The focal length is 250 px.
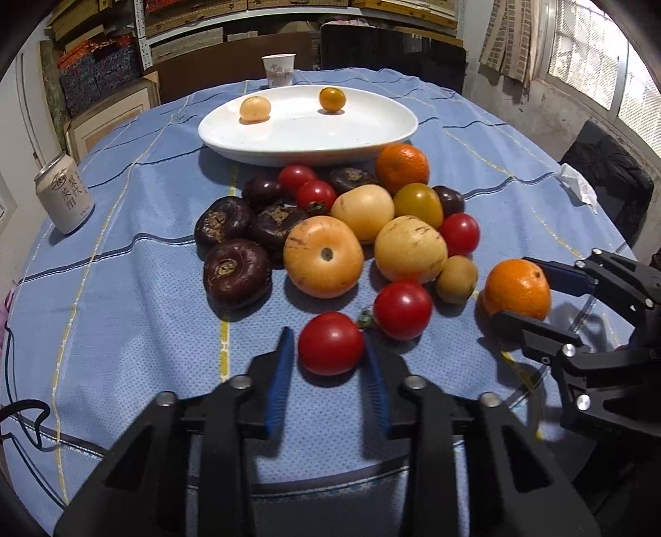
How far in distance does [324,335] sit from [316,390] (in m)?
0.031

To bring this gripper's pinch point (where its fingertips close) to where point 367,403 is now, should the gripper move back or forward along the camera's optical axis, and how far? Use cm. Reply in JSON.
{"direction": "back", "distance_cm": 2.3}

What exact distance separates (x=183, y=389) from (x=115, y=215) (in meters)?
0.213

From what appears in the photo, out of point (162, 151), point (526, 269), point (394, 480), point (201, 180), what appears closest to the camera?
point (394, 480)

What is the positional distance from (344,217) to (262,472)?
0.462 ft

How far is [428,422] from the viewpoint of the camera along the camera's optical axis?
5.8 cm

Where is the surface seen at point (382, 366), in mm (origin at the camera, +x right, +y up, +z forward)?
(21, -35, 89)

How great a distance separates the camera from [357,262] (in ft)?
0.430

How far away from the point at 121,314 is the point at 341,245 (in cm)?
15.5

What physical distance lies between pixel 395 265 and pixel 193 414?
0.112 metres

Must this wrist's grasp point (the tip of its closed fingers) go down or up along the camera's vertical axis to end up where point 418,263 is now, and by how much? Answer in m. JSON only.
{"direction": "up", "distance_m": 0.039}

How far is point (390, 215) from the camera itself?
0.491ft

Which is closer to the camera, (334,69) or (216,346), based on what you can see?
(216,346)

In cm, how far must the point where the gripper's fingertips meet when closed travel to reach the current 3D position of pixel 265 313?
3.7

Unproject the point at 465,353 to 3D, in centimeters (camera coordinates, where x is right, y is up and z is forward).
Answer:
(7.7, -4.5, 12.1)

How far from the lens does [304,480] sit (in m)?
0.083

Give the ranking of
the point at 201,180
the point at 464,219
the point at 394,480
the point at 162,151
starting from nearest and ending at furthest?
the point at 394,480 → the point at 464,219 → the point at 201,180 → the point at 162,151

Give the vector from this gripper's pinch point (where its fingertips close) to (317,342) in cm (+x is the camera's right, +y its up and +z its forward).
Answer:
(-0.4, 0.5, -2.6)

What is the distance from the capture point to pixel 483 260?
0.534ft

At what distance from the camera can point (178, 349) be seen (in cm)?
11.9

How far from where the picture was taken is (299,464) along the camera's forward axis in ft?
0.290

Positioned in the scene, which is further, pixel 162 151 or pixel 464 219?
pixel 162 151

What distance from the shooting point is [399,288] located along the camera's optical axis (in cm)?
11.9

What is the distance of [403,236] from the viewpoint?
0.125 meters

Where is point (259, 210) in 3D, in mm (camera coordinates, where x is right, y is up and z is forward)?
(-50, 46, 179)

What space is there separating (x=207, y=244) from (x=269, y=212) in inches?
1.81
